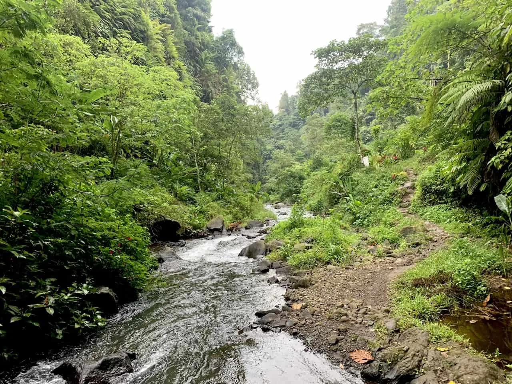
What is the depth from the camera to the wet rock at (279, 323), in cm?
446.9
